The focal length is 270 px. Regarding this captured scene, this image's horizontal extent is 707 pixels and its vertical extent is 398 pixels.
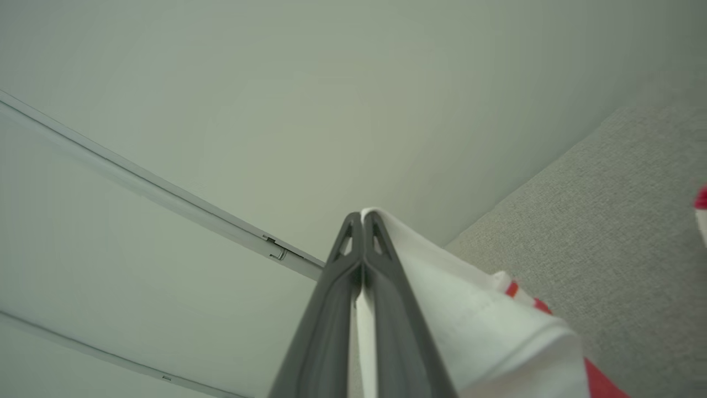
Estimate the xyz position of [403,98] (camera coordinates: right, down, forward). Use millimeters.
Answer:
(88, -169, 463)

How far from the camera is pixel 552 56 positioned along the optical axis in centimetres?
41.4

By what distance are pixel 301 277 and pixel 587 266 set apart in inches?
25.82

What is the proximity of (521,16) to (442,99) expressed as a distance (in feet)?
0.51

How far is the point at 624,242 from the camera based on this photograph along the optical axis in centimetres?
16.4

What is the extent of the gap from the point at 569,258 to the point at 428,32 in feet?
1.20

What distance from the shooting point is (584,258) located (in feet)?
0.59

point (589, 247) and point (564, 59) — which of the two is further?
point (564, 59)

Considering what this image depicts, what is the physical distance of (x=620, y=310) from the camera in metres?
0.15

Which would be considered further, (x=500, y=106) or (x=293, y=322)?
(x=293, y=322)

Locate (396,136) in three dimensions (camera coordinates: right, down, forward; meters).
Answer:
(0.083, -0.113, 0.503)

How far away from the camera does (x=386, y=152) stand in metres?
0.52

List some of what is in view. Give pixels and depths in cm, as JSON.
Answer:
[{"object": "grey cushion", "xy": [619, 232], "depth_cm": 17.0}]

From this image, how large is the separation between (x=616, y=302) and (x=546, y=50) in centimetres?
41.6

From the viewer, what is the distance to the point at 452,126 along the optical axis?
48.7 cm

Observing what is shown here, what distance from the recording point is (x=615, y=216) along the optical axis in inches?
7.01

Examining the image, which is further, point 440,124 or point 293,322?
point 293,322

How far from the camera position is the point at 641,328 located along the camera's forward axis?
0.13m
